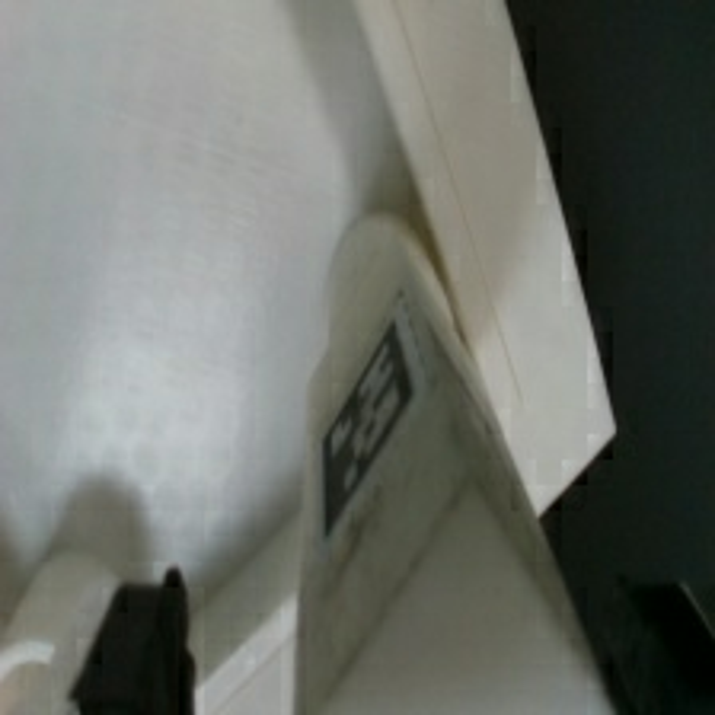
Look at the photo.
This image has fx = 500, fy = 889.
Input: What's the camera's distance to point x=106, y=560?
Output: It's roughly 164 mm from the lens.
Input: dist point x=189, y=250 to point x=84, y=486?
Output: ~56 mm
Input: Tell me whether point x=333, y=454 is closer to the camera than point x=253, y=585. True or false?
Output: True
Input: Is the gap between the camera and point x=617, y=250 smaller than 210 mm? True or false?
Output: True
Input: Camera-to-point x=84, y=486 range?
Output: About 158 mm.
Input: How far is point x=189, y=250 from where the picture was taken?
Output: I'd estimate 144 mm.
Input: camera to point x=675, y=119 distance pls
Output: Its depth is about 149 mm.
